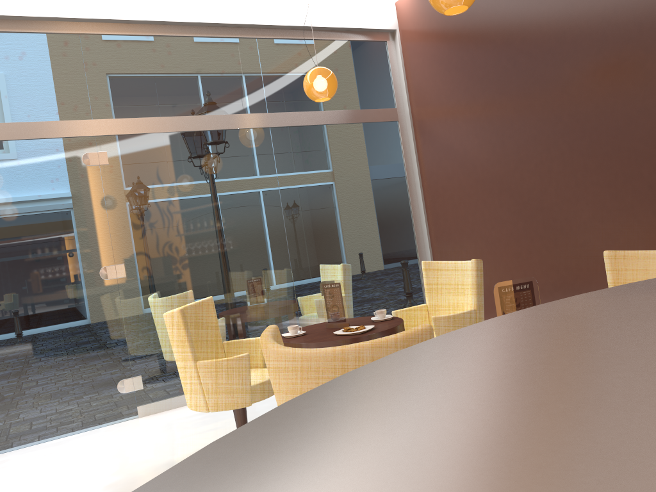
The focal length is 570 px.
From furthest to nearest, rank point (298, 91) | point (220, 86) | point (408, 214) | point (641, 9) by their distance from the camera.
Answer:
point (408, 214), point (298, 91), point (220, 86), point (641, 9)

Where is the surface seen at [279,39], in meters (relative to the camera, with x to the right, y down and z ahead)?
(-0.49, -2.10, 5.79)

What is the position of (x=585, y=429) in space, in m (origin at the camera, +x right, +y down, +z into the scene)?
(0.22, 0.16, 0.50)

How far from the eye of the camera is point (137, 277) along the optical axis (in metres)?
5.05

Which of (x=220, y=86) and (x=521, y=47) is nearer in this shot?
(x=521, y=47)

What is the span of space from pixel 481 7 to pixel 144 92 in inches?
124

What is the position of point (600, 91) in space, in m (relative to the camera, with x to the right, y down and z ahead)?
(1.99, -1.13, 4.15)

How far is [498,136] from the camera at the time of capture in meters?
5.20

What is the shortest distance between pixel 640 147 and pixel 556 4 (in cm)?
135

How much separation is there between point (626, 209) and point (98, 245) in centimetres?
423

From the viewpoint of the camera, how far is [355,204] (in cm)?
607

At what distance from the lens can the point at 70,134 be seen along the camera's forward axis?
4.87 metres

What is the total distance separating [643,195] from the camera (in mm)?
3936

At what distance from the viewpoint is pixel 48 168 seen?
15.7ft

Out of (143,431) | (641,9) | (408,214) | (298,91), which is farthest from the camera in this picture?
(408,214)

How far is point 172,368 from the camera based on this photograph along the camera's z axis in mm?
5138

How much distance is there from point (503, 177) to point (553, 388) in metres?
4.85

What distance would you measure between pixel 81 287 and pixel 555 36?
4387 millimetres

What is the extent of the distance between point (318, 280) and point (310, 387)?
4.13 metres

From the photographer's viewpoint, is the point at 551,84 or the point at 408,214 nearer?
the point at 551,84

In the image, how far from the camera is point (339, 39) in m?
6.08

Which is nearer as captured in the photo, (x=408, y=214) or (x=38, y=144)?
(x=38, y=144)

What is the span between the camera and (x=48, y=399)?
4.69 meters
